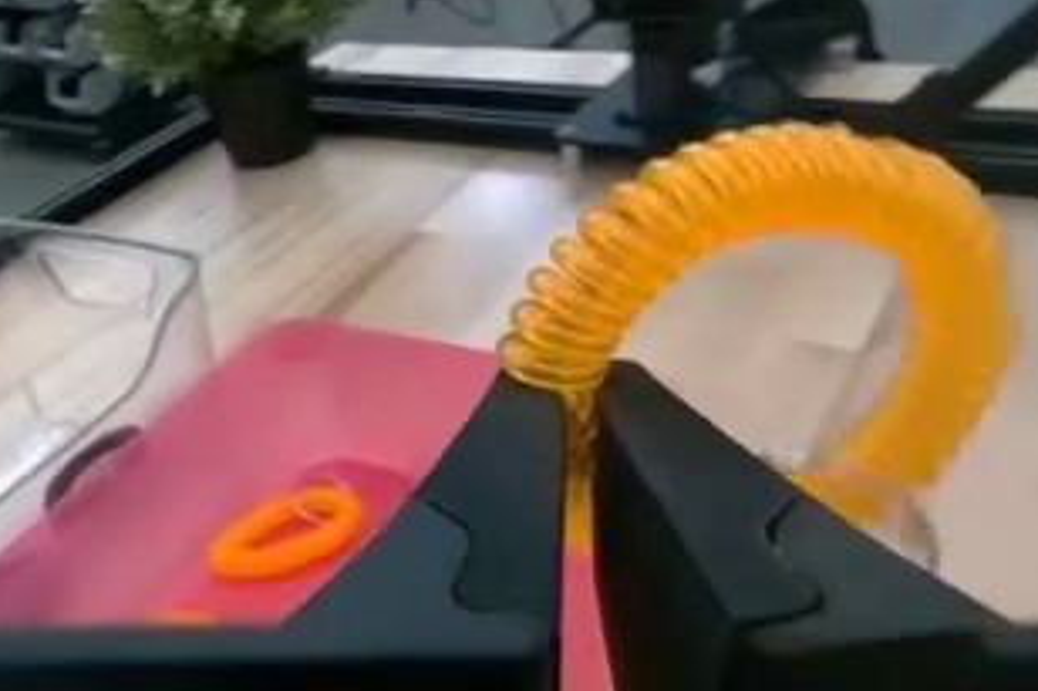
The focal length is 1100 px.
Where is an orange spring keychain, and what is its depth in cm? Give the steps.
Position in the image: (254, 554)
Edges: (209, 566), (363, 504)
Apparent span = √((363 - 209)² + (566 - 504)²) = 166 px
Physical span ≈ 6.4 cm
Distance = focal length × physical span / apparent span = 1100 × 6.4 / 166 = 42.4 cm
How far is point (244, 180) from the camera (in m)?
0.792
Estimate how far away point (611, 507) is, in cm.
8.9
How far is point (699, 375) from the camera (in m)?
0.509
